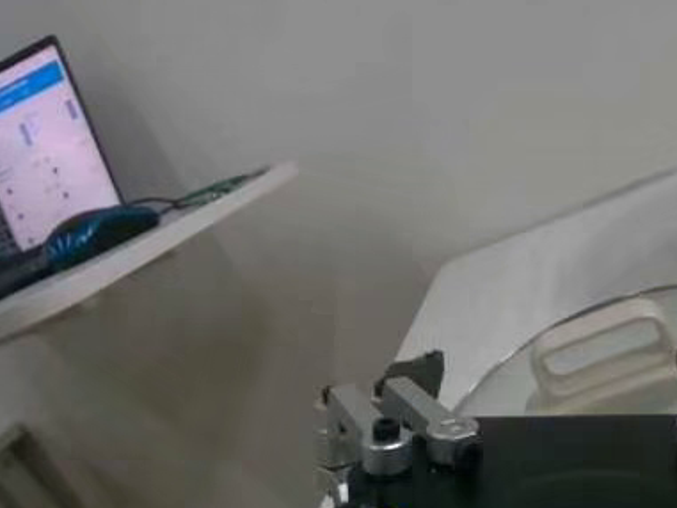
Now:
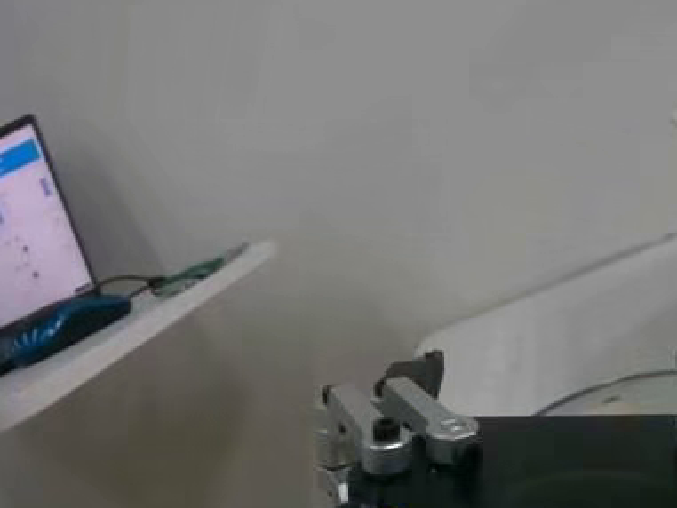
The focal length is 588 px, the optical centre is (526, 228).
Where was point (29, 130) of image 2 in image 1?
[52, 52]
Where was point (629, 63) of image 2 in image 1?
out of view
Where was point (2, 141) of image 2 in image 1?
[27, 62]
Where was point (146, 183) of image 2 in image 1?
[168, 108]
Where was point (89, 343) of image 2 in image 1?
[120, 248]
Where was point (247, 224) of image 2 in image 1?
[269, 149]
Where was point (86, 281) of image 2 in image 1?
[114, 202]
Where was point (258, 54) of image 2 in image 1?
out of view
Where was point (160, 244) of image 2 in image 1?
[185, 167]
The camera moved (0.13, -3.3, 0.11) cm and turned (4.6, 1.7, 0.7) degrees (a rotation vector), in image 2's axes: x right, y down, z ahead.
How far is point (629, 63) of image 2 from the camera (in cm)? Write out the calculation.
Match in image 1: out of view, so can't triangulate
Depth by eye ≈ 70.3 cm
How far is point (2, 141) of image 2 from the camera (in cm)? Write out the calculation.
Match in image 1: (27, 62)
Lens distortion: small
Corrected for the turn = (27, 62) rotated by (-4.6, -1.7, -0.7) degrees = (4, 115)
Parallax in y = 115 - 141 = -26 px
Pixels from centre = 115 - 228 = -113 px
Depth = (focal length * move down - pixels from centre * move ahead) / parallax = (588 * (-3.3) - (-113) * 0.11) / (-26) = (-1940.4 - (-12.43)) / (-26) = -1927.97 / (-26) = 74.2 cm
